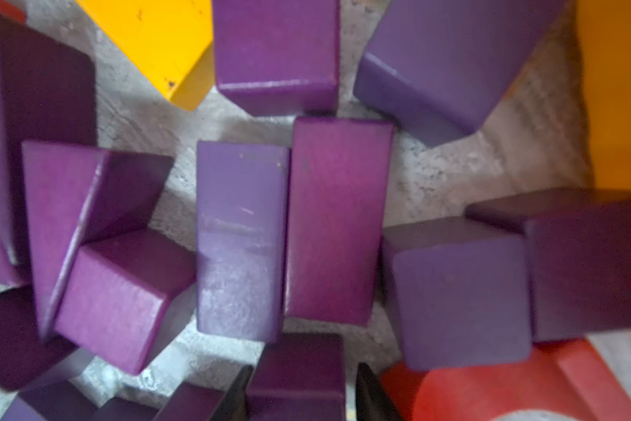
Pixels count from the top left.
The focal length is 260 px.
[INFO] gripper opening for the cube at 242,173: 2.9 cm
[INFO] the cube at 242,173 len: 6.0 cm
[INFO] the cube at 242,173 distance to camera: 8.0 cm
